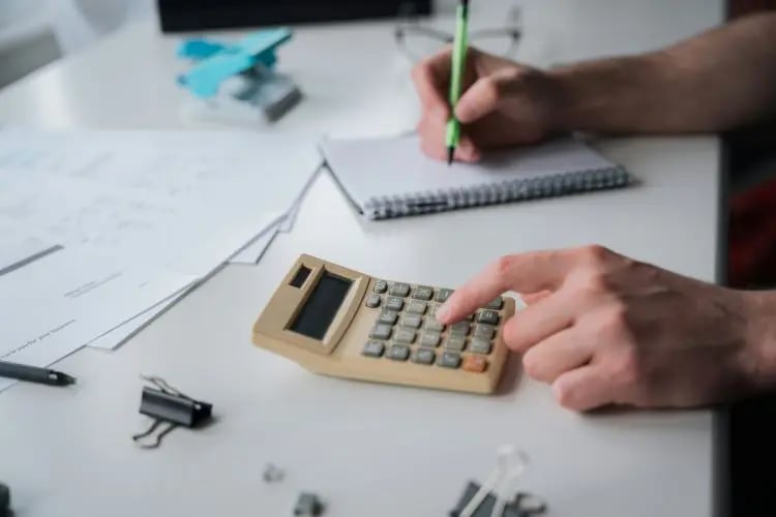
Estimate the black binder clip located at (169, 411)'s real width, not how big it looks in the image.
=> About 1.5 inches
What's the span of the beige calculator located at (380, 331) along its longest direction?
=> About 5.3 inches
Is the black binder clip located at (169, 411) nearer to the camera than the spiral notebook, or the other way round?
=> The black binder clip
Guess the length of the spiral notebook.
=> About 7.8 inches
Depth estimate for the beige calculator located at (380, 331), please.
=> About 28.3 inches
